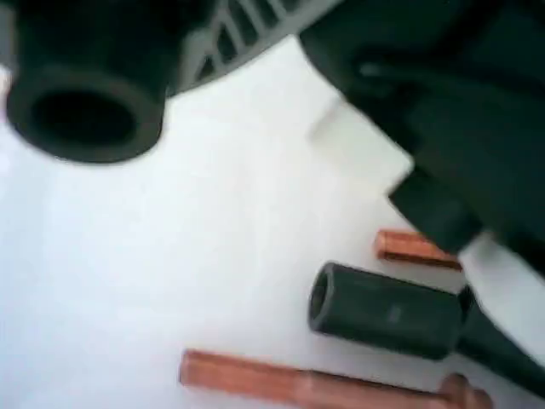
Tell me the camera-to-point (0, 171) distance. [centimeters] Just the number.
23.1

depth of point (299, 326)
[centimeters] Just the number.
25.5

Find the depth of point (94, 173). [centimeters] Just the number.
23.1

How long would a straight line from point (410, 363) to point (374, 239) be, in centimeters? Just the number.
9.1

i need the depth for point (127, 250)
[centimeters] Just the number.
24.4

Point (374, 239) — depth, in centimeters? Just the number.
23.9

